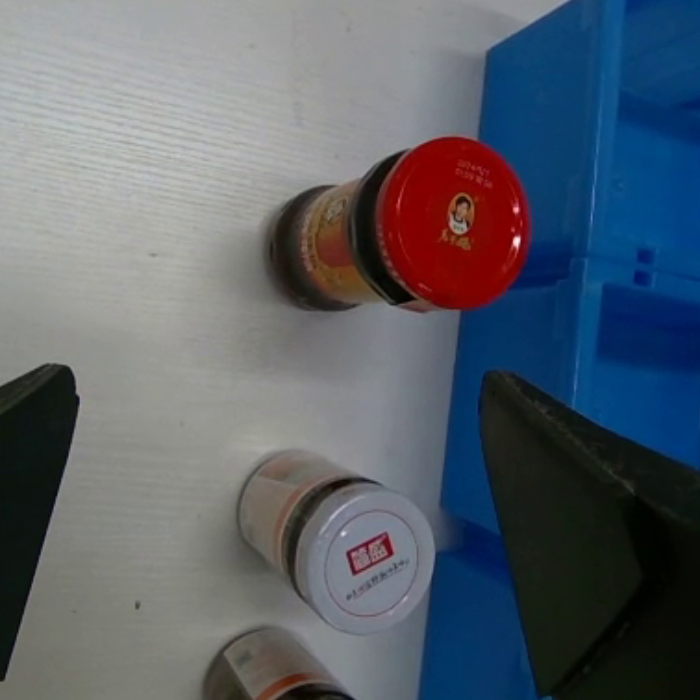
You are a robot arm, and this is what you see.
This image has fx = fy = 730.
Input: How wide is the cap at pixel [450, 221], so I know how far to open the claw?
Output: 6.5 centimeters
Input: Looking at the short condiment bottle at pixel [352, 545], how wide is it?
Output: 5.6 centimeters
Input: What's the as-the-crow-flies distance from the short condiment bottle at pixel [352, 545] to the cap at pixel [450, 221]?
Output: 13.8 centimeters
